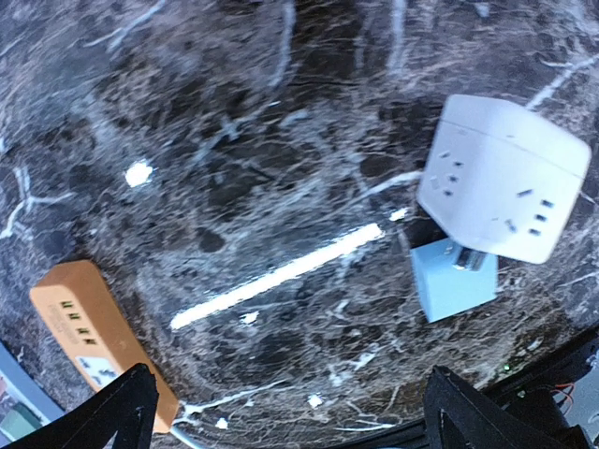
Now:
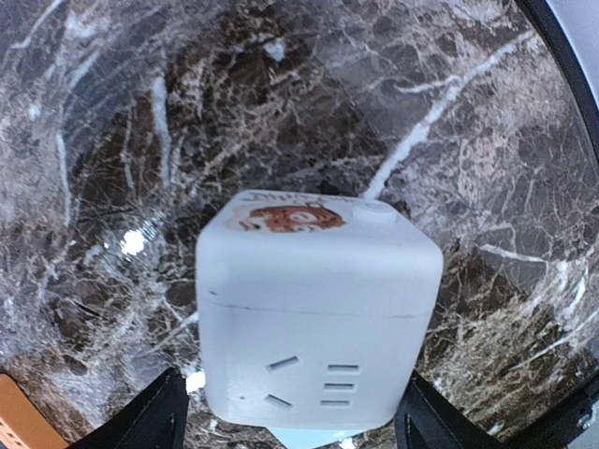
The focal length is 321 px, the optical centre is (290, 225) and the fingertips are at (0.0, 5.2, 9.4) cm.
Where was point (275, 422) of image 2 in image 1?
[499, 245]
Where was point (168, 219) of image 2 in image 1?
[385, 100]
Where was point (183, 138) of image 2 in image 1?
[413, 44]
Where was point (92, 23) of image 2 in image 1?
out of view
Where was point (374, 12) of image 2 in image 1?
[537, 8]
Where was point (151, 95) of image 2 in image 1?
[393, 4]
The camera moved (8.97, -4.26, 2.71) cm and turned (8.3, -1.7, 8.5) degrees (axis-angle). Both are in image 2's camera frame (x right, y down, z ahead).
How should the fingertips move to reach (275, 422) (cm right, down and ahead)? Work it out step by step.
Same point in image 1: (499, 245)
Lens distortion: too large to triangulate
Depth ≈ 7.5 cm
Right of the camera ≈ -0.4 cm
Down from the camera ≈ 5.3 cm
Offset = (right, down, depth) - fingertips = (-0.4, 5.3, 7.5) - (0.0, 5.2, 9.4) = (-0.4, 0.1, -1.9) cm
Is that point where the fingertips would close? yes
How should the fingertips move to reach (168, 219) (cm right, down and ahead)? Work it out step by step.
Same point in image 1: (385, 100)
Lens distortion: large, but it has little effect on this depth
Corrected for the turn = (385, 100) rotated by (-8.3, 1.7, -8.5) degrees = (375, 137)
Disparity in x = 375 - 168 = 207 px
Pixels from centre = 375 - 290 = 85 px
Depth = (focal length × move right - pixels from centre × move ahead) / disparity = (321 × 8.97 - 85 × 2.71) / 207 = (2879.37 - 230.35) / 207 = 2649.02 / 207 = 12.8 cm
Right of the camera ≈ -5.1 cm
Down from the camera ≈ -0.2 cm
Offset = (right, down, depth) - fingertips = (-5.1, -0.2, 12.8) - (0.0, 5.2, 9.4) = (-5.1, -5.4, 3.4) cm
Is that point where the fingertips would close? no
